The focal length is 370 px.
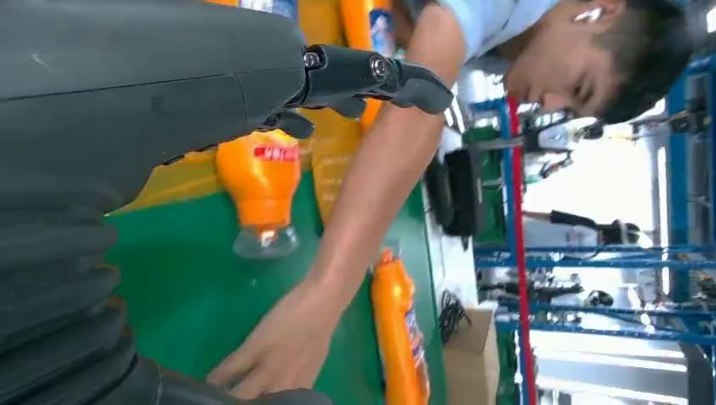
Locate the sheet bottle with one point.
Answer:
(261, 186)

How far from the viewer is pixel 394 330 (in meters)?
0.505
